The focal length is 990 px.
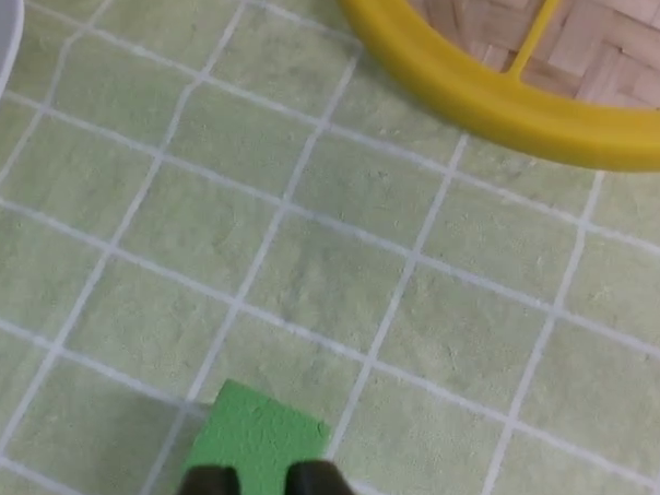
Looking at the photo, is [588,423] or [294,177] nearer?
[588,423]

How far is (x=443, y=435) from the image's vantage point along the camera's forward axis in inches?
12.92

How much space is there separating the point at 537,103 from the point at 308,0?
10.0 centimetres

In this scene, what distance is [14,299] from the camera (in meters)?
0.334

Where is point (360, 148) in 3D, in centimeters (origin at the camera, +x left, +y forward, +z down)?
(-1.1, 37.0, -3.7)

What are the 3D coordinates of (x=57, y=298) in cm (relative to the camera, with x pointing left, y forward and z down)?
(9.4, 33.6, 1.8)

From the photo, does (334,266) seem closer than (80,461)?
No

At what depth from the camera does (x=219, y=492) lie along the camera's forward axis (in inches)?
4.09

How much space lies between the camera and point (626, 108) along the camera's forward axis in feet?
1.207

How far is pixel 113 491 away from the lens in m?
0.310

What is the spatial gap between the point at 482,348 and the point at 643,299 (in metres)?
0.058

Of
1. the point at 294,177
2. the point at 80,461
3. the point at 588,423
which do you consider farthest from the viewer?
the point at 294,177

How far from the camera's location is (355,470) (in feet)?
1.051

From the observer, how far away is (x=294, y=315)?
0.342 m

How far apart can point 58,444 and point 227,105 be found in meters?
0.141

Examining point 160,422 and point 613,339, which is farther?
point 613,339

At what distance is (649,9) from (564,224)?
8.4 centimetres

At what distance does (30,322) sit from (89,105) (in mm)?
89

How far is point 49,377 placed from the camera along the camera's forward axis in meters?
0.324

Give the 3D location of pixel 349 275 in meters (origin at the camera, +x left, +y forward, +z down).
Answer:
(-0.007, 0.349, 0.010)

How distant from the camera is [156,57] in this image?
0.380 metres

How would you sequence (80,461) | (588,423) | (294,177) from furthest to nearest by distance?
(294,177) > (588,423) > (80,461)

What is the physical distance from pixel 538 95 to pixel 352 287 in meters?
0.097
